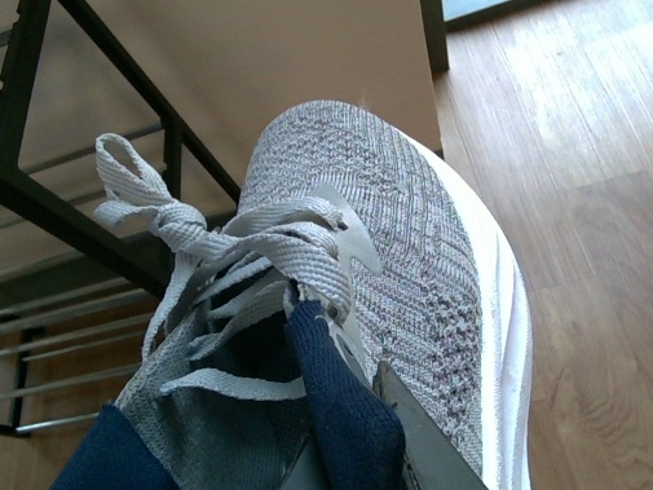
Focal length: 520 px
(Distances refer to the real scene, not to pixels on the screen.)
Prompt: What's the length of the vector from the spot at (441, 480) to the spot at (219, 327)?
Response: About 71 mm apart.

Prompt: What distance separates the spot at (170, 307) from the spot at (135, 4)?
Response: Looks like 374 mm.

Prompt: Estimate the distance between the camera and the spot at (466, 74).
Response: Close to 870 mm.

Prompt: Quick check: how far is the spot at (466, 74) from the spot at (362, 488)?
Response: About 896 mm, straight-line.

